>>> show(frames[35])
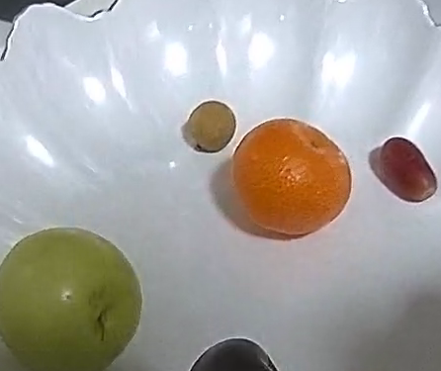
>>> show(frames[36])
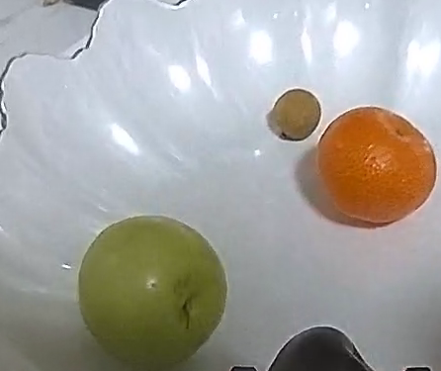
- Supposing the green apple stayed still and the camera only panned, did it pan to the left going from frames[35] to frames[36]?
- Yes.
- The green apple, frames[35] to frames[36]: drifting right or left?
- Right.
